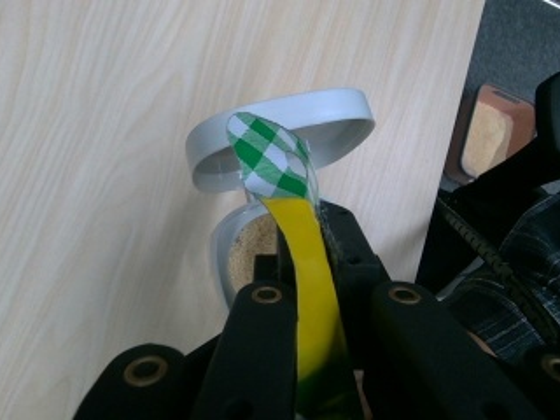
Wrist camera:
Query: Where along the depth axis is the yellow snack bag seen at (293, 228), counting from the camera? Round it.
Result: Approx. 9 centimeters.
Query: Where along the depth axis is pixel (419, 335), counting from the camera? Round it.
Result: Approx. 6 centimeters.
Query: Where along the depth axis is pixel (539, 67), counting from the camera? Round it.
Result: Approx. 110 centimeters.
Query: Where along the depth axis is pixel (238, 312), counting from the camera? Round it.
Result: Approx. 7 centimeters.
Query: Where along the depth axis is pixel (254, 212), counting from the camera? Round it.
Result: Approx. 20 centimeters.
